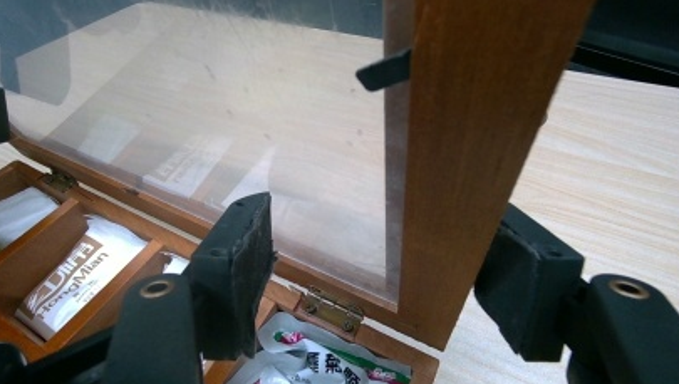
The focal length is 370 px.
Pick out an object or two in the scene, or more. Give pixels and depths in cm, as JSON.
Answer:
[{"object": "hinges", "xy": [331, 311], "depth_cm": 13.6}, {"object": "sachets", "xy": [82, 272], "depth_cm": 17.5}]

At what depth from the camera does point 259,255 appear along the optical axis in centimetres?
8.3

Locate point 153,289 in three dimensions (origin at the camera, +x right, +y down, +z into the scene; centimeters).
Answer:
(-3.4, 1.8, 6.6)

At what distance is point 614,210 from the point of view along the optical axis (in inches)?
8.93

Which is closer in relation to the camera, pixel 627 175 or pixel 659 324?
pixel 659 324

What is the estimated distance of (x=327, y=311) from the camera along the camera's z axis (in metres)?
0.136

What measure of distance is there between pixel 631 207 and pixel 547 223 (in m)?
0.055

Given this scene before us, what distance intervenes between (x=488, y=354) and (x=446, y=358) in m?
0.020

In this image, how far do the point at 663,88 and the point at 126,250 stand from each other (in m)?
0.417

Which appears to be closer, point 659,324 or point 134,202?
point 659,324

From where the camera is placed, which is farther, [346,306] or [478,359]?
[478,359]

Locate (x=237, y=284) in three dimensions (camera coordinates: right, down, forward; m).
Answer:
(-0.020, 0.018, 0.071)

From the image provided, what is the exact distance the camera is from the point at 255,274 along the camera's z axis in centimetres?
8.2

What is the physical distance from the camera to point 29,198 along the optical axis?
19.9 cm

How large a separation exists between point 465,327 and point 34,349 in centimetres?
18.0

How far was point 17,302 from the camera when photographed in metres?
0.171

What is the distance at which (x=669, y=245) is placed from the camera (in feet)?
0.679

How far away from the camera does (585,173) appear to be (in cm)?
24.9
